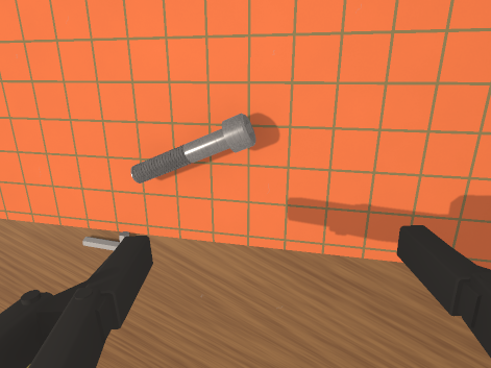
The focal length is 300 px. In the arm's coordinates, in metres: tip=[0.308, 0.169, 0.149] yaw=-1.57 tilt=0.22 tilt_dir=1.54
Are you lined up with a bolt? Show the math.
Bolt: pixel (198, 149)
Going straight down, the gripper lands at: (286, 195)
Offset right in the picture ≈ -0.047 m
Offset up in the picture ≈ 0.030 m
Picture right, in the arm's axes = (cos(yaw), sin(yaw)) = (cos(-1.57), sin(-1.57)) = (0.001, -1.000)
Picture up, in the arm's axes = (-sin(yaw), cos(yaw)) = (1.000, 0.001)
Move = offset right × picture right + offset up × picture up = -0.047 × (0.001, -1.000) + 0.030 × (1.000, 0.001) = (0.030, 0.047) m
Target = tip + move = (0.308, 0.169) + (0.030, 0.047) = (0.338, 0.216) m
Length of the move = √(0.030² + 0.047²) = 0.056 m
Lined up (within 0.02 m)? 0.056 ≥ 0.02, so no
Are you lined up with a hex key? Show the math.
Hex key: pixel (104, 243)
Going straight down, the gripper lands at: (286, 195)
Offset right in the picture ≈ -0.126 m
Offset up in the picture ≈ -0.039 m
Picture right, in the arm's axes = (cos(yaw), sin(yaw)) = (cos(-1.57), sin(-1.57)) = (0.001, -1.000)
Picture up, in the arm's axes = (-sin(yaw), cos(yaw)) = (1.000, 0.001)
Move = offset right × picture right + offset up × picture up = -0.126 × (0.001, -1.000) + (-0.039) × (1.000, 0.001) = (-0.039, 0.126) m
Target = tip + move = (0.308, 0.169) + (-0.039, 0.126) = (0.269, 0.295) m
Length of the move = √((-0.039)² + 0.126²) = 0.132 m
Lined up (within 0.02 m)? 0.132 ≥ 0.02, so no
